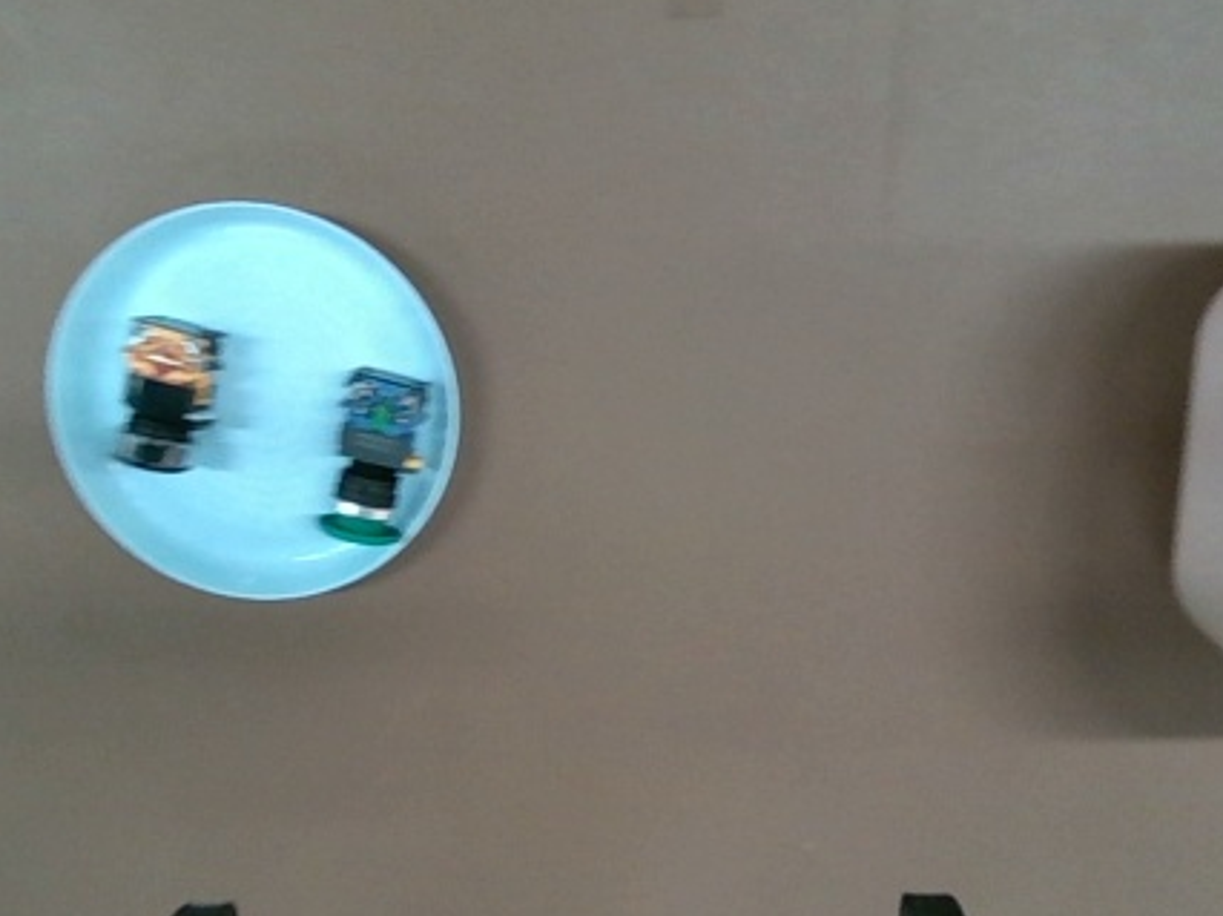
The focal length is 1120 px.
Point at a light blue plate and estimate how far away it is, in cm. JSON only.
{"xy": [305, 302], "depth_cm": 51.3}
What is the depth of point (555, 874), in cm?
58.9
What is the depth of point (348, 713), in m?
0.56
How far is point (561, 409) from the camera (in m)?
0.53
